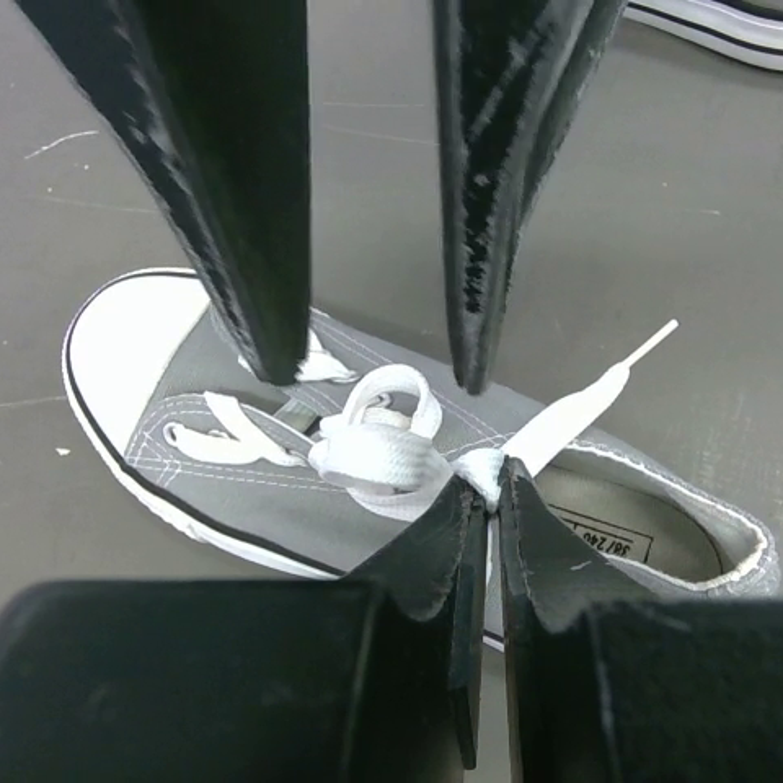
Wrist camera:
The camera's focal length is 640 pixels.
Where does the shoe near [300, 477] sit, left or right, with respect to the gripper? Left
